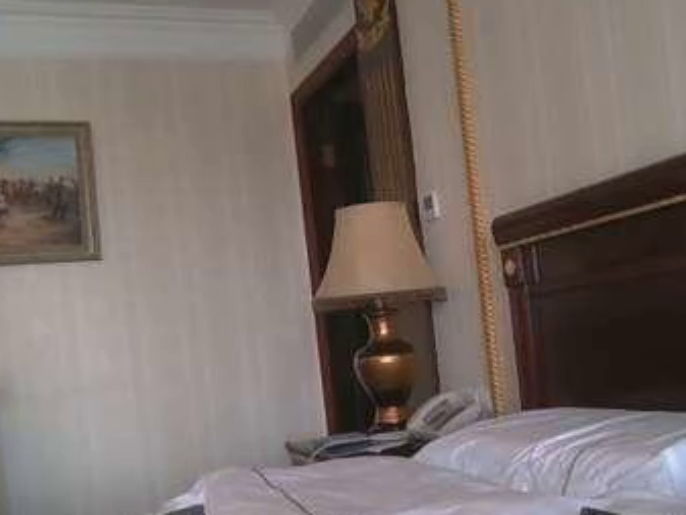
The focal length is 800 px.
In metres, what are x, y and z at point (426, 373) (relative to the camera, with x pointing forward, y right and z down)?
(2.742, 0.290, 0.404)

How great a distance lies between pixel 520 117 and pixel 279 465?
2.168 meters

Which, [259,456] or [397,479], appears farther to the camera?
[259,456]

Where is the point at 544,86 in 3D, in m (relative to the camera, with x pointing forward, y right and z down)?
(2.100, 0.520, -0.438)

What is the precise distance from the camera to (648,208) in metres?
1.696

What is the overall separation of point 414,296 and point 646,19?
3.529 ft

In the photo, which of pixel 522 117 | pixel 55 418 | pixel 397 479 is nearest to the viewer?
pixel 397 479

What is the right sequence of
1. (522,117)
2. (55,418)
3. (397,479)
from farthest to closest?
1. (55,418)
2. (522,117)
3. (397,479)

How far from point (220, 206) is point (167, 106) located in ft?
1.676

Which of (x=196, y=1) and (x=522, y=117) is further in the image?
(x=196, y=1)

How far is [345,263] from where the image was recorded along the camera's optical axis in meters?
2.531

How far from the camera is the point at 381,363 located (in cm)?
250.6

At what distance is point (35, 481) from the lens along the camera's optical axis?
3.316 meters

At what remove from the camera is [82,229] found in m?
3.541

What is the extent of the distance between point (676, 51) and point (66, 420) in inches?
109.82

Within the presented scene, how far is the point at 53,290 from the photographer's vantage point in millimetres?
3465

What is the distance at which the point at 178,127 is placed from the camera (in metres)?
3.767

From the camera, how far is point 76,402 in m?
3.425

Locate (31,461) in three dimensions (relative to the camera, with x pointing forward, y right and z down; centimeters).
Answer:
(332.2, -132.0, 86.4)

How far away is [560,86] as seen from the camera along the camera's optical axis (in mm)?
2036

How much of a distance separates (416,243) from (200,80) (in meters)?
1.764

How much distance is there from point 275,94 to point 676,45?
2.524m
